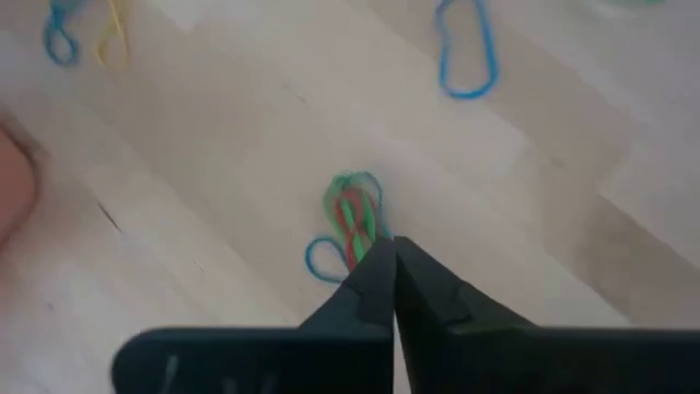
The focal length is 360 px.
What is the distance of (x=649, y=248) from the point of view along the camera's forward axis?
0.700 feet

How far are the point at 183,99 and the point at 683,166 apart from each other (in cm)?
32.8

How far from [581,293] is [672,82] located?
0.138 meters

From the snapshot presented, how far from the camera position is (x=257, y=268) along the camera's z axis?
24.9 cm

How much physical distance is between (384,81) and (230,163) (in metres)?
0.121

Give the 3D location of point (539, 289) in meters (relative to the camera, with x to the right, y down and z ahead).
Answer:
(0.121, 0.059, 0.222)

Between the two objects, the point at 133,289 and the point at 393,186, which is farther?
the point at 133,289

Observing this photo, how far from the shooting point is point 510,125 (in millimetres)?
225

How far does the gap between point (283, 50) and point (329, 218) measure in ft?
0.394

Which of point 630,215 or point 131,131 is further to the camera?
point 131,131

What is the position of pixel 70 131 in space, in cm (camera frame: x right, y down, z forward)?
(-21.3, -4.9, 27.0)

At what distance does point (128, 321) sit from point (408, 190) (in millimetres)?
228

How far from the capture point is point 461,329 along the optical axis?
5.5 centimetres

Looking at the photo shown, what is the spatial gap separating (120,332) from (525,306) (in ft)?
0.946

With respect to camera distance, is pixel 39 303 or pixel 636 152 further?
pixel 39 303

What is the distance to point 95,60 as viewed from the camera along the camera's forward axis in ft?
0.874

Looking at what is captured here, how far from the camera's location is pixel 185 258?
10.11 inches

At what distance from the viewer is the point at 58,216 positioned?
0.272m

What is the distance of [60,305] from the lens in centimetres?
27.2

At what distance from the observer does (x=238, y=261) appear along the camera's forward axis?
251 mm

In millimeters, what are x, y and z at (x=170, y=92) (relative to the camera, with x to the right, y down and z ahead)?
(-130, -75, 258)
